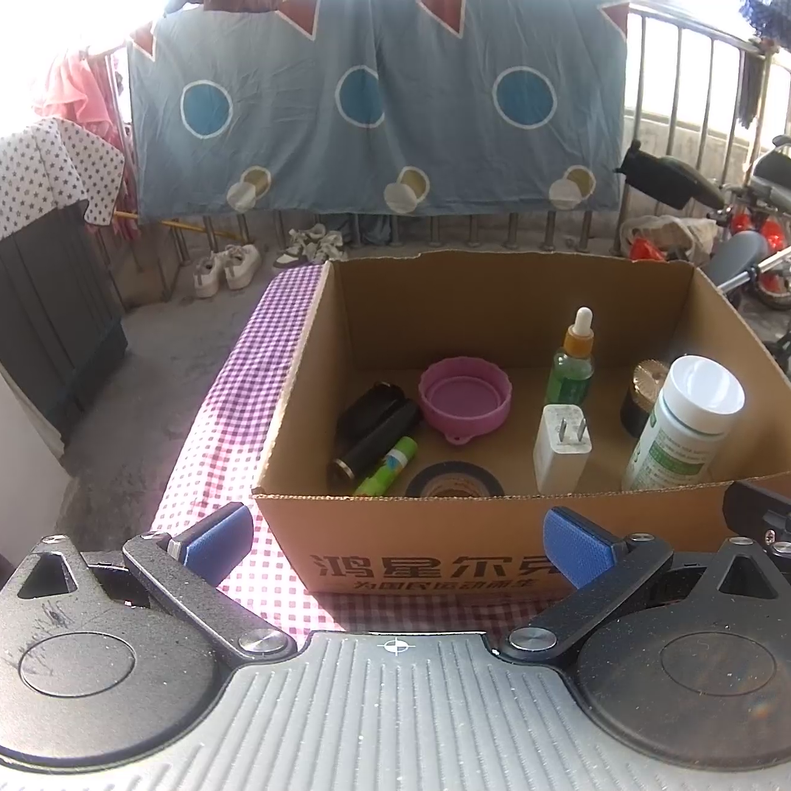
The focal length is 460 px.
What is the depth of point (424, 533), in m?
0.186
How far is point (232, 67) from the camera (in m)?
1.086
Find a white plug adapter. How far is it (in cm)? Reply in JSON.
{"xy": [563, 448], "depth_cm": 25.3}
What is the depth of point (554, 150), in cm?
126.0
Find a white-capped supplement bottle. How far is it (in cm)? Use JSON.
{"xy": [683, 426], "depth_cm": 20.9}
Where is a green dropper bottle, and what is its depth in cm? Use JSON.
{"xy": [572, 359], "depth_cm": 29.2}
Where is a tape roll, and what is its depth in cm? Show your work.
Pixel: (455, 482)
Edge pixels: (411, 479), (497, 479)
Apparent size = 497 - 411 = 86 px
Actual size ≈ 5.4 cm
Depth = focal length × actual size / apparent size = 460 × 5.4 / 86 = 28.9 cm
